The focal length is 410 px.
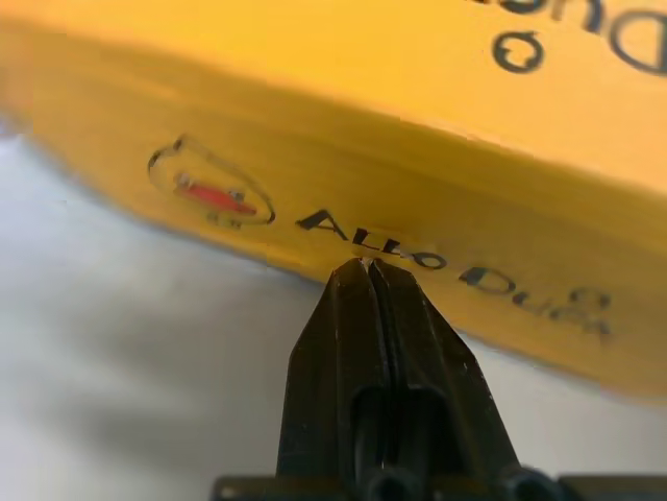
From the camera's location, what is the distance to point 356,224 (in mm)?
86

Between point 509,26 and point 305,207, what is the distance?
4.7 cm

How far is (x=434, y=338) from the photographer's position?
6.7cm

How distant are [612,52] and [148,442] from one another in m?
0.125

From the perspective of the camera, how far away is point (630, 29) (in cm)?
6.2

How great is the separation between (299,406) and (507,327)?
6.2 centimetres

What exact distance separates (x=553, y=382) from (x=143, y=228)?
127 mm

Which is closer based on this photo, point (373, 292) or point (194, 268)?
point (373, 292)

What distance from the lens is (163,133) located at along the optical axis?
0.077 m

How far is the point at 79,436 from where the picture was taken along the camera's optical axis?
10.4 centimetres

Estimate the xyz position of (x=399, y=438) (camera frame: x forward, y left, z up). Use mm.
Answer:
(62, -10, -28)

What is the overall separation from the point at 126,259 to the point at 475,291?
0.098m

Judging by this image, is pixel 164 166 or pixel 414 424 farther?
pixel 164 166

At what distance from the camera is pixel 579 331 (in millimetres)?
90

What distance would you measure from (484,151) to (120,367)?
105 mm

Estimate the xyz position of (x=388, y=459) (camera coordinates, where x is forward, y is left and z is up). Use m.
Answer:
(0.061, -0.008, -0.031)

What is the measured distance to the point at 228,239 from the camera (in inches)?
4.47

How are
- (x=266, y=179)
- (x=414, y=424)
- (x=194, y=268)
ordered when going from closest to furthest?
(x=414, y=424) → (x=266, y=179) → (x=194, y=268)

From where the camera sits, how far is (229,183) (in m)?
0.086

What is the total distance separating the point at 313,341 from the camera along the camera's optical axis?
71 millimetres

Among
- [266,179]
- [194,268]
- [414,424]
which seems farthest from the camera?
[194,268]

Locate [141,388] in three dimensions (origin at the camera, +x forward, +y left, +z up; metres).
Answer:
(0.108, 0.051, -0.036)

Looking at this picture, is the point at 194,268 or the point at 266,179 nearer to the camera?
the point at 266,179
